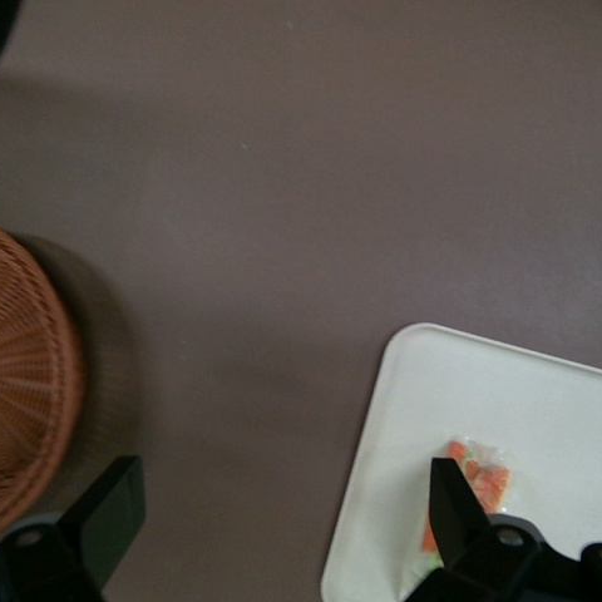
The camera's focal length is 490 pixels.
### remaining gripper advance to the basket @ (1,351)? Answer in mm.
283 mm

### How far should you strafe to line up with the basket? Answer in mm.
287 mm left

